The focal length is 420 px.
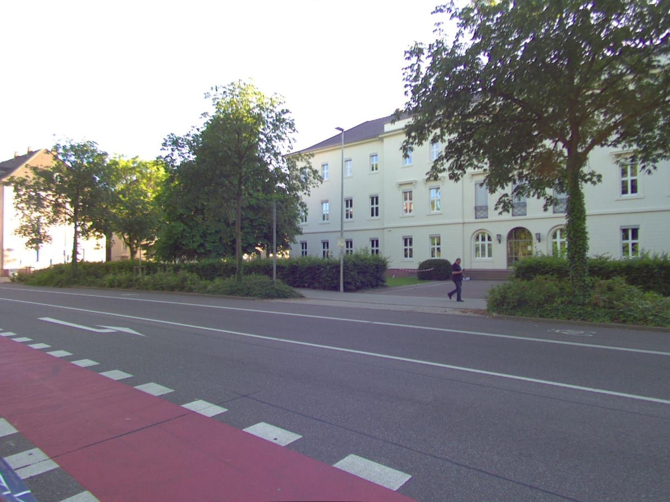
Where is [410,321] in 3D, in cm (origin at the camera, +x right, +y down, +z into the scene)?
(195, 179, 1093)

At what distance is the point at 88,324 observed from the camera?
32.4ft

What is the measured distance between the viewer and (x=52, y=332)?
8.69 meters

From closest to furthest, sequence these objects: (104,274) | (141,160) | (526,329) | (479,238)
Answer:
(526,329), (104,274), (479,238), (141,160)

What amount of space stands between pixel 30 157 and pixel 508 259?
2476 inches

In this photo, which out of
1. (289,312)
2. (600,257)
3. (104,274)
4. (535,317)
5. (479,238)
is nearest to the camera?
(535,317)

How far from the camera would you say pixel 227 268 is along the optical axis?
2757 centimetres

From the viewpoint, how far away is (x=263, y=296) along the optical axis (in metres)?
17.9

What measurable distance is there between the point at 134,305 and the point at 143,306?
0.50 meters

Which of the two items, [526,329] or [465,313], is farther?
[465,313]

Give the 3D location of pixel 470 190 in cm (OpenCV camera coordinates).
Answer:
(1092, -469, 3406)

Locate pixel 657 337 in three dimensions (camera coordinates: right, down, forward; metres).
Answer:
(6.48, 1.70, 8.65)

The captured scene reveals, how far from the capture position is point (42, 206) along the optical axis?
27.5 metres

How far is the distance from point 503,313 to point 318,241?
108 ft

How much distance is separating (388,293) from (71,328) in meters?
15.7

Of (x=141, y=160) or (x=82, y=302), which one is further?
(x=141, y=160)

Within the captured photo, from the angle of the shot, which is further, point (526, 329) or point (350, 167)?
point (350, 167)

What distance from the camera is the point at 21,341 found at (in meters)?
7.73

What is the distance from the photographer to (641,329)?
983 centimetres

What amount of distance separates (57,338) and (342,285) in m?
15.2

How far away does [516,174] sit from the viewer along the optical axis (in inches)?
506

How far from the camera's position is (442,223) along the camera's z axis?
35.2 metres

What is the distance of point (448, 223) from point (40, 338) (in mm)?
31123
